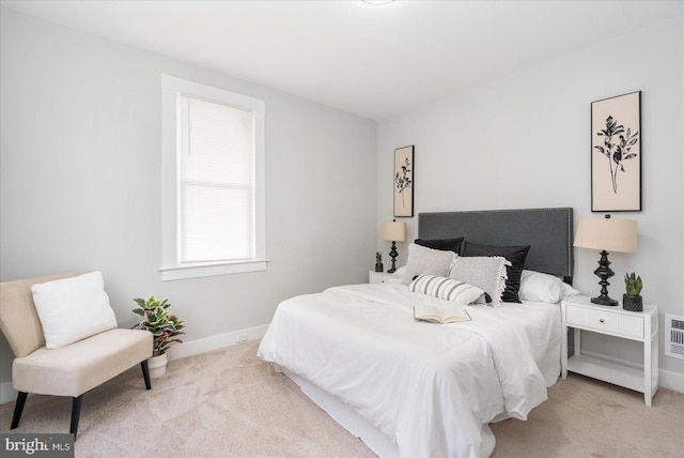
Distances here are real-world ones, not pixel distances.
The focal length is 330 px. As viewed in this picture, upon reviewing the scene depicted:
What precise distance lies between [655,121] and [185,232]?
13.1 feet

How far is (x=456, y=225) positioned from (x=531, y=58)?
171 centimetres

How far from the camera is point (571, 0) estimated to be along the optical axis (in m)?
2.17

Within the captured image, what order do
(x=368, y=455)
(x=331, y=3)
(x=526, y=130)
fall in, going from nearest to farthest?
1. (x=368, y=455)
2. (x=331, y=3)
3. (x=526, y=130)

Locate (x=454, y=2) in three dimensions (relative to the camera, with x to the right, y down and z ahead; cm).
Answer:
(76, -153, 220)

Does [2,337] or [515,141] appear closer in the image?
[2,337]

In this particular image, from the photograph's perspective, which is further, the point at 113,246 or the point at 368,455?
the point at 113,246

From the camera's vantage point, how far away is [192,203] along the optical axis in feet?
10.3

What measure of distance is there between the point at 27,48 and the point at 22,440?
2558 millimetres

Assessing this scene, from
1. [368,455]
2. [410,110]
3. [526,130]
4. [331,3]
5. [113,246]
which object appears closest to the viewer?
[368,455]

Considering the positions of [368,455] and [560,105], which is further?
[560,105]

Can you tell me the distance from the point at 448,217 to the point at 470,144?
84 cm

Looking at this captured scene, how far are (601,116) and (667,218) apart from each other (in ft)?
3.08

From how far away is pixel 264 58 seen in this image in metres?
2.95

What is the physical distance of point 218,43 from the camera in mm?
2705

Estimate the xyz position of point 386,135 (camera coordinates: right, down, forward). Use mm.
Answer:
(625, -1318, 4582)

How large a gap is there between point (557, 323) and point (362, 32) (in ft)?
8.89

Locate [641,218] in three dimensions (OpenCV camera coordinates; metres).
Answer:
(2.32, -0.08, 2.52)

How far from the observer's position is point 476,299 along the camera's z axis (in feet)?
8.10

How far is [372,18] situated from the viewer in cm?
238

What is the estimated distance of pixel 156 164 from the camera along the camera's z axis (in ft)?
9.43

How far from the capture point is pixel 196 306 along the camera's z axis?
10.2ft

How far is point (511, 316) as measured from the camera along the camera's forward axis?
2.24 meters
